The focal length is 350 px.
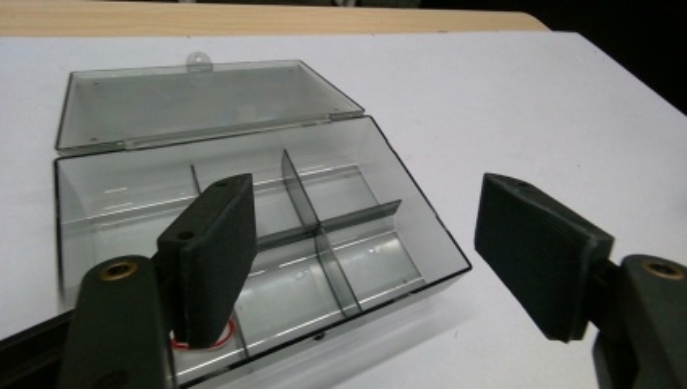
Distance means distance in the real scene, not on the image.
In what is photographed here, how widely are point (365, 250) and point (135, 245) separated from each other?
0.445 feet

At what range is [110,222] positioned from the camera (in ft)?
0.66

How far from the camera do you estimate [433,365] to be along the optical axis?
197 millimetres

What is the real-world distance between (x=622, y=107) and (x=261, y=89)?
0.46 m

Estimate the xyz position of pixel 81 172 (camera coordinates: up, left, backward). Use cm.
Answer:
(1.2, 13.7, -18.3)

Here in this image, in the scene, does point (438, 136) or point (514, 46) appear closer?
point (438, 136)

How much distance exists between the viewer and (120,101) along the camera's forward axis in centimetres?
24.2

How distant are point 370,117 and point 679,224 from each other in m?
0.32

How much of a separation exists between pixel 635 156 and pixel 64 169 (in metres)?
0.51

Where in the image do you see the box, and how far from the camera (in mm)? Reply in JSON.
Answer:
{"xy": [365, 268], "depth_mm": 222}

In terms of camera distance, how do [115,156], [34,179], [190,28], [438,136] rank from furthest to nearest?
[190,28]
[438,136]
[34,179]
[115,156]

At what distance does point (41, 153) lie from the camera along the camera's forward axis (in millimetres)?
219

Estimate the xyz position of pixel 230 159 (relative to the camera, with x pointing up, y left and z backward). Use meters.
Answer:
(0.022, 0.072, -0.224)

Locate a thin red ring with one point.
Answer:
[230,329]

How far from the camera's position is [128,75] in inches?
10.73

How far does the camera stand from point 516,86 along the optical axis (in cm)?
40.8

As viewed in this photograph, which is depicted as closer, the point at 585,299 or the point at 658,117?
the point at 585,299

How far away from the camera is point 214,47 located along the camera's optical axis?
320 mm

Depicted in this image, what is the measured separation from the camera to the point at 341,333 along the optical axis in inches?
7.09
